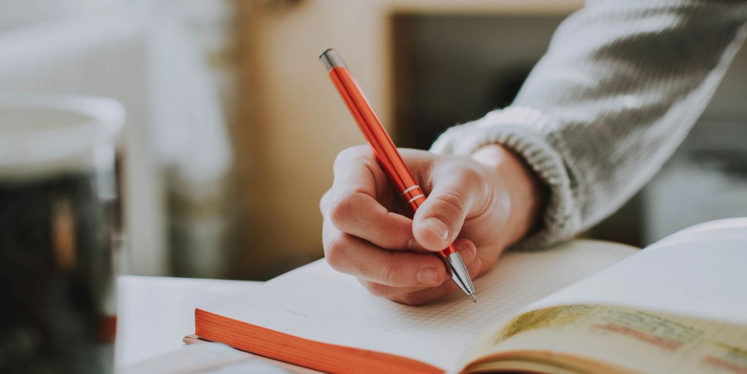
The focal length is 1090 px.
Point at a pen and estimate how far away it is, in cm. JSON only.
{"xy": [391, 158], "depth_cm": 48.1}
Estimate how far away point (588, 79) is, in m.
0.61
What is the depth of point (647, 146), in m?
0.62
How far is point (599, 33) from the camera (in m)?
0.63
